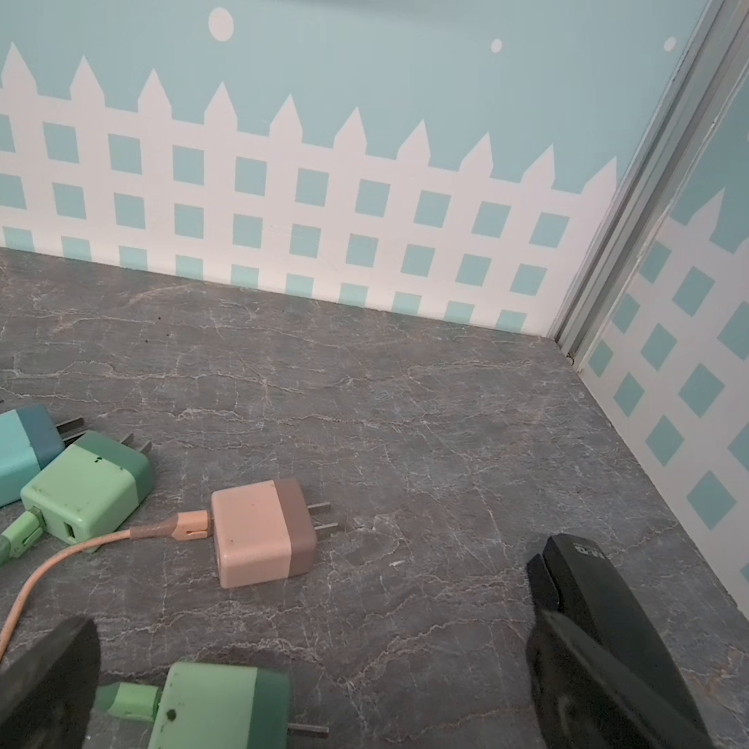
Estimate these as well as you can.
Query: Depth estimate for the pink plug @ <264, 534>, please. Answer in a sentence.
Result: The depth at the pink plug @ <264, 534> is 21.2 centimetres.
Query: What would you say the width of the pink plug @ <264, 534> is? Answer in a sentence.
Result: For the pink plug @ <264, 534>, the width is 4.8 centimetres.
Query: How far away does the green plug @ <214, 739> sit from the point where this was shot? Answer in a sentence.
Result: The green plug @ <214, 739> is at a depth of 15.3 centimetres.
